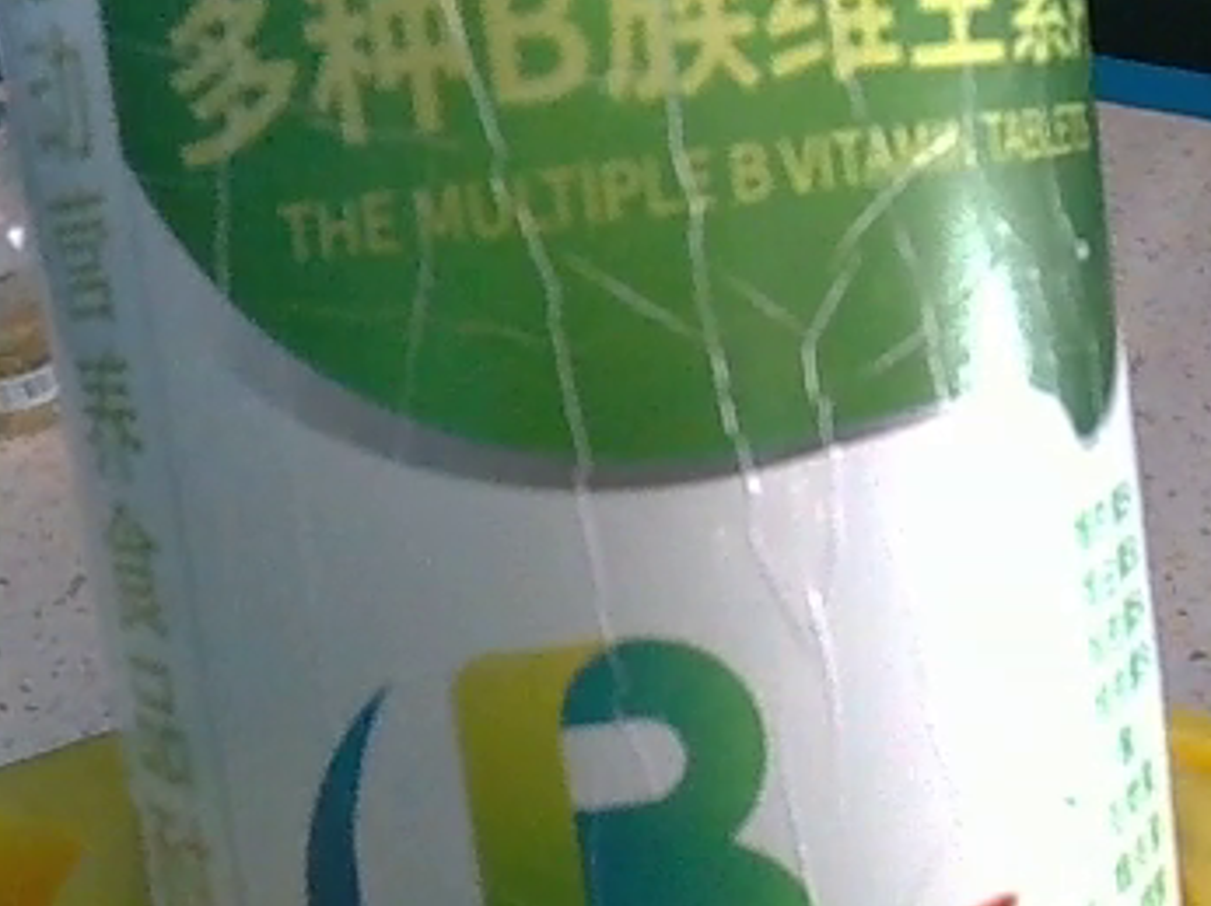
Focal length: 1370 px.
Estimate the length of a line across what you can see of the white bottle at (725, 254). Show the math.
Actual size ≈ 4.1 cm
Edges: (56, 330), (1103, 212)
Apparent size = √((1103 − 56)² + (330 − 212)²) = 1054 px
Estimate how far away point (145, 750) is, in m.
0.05
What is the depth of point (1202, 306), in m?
0.45
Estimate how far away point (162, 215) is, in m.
0.05
